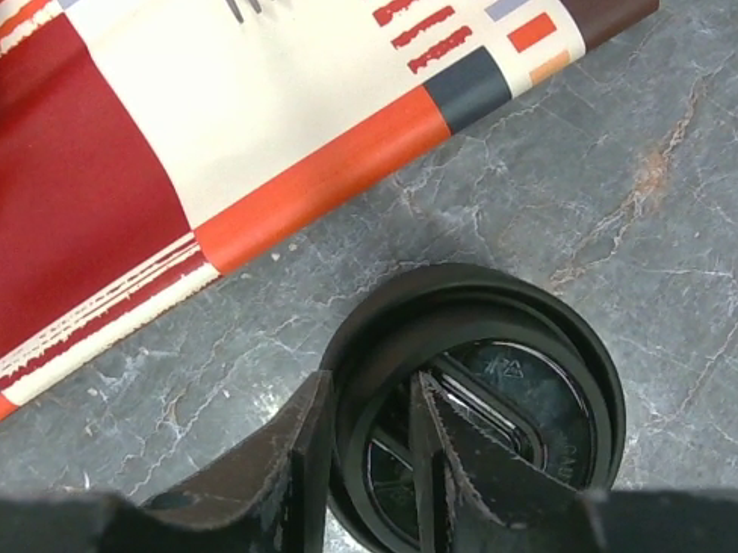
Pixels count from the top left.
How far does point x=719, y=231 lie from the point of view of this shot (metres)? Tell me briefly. Point x=719, y=231 has a depth from the camera of 0.204 m.
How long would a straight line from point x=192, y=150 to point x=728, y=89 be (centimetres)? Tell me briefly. distance from point x=192, y=150 to point x=728, y=89 is roughly 18.7 cm
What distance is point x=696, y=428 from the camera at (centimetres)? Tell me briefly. The camera is separated from point x=696, y=428 by 20.8 cm.
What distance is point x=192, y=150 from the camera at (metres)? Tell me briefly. The distance from the camera to point x=192, y=150 is 0.215 m.
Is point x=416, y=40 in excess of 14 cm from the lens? Yep
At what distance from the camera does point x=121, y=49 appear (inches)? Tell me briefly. The camera is separated from point x=121, y=49 by 8.5 in.
